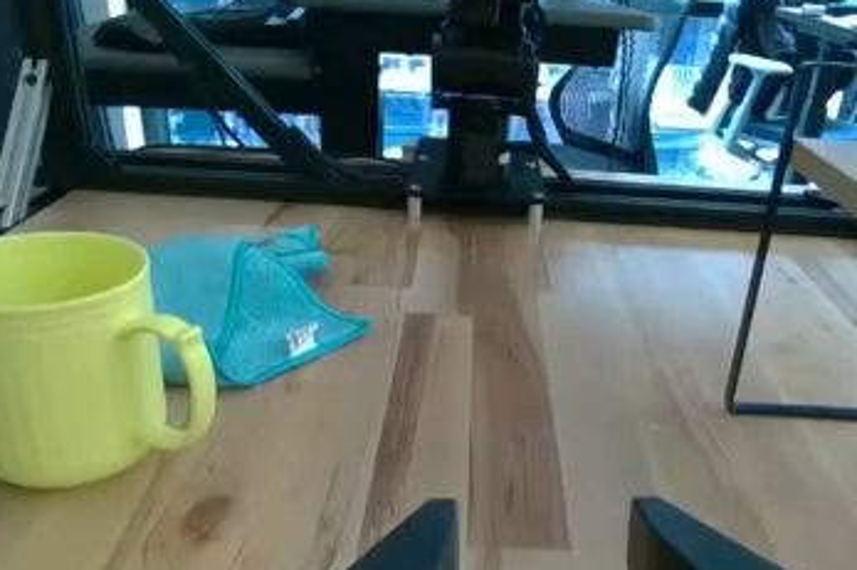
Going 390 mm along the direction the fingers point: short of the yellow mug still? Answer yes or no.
no
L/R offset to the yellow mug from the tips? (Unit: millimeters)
left by 173 mm
